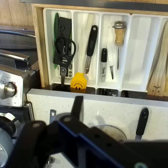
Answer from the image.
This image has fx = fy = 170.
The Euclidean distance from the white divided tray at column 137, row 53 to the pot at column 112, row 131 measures 30.2cm.
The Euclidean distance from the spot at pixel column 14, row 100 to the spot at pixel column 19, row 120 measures 8.5cm.
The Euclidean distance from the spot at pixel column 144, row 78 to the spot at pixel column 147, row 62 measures 6.4cm.
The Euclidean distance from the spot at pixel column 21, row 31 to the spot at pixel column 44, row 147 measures 105.5cm.
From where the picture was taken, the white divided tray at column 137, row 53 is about 62.7cm away.
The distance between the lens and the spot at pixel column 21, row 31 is 104.6cm.
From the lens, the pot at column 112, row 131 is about 61.5cm away.
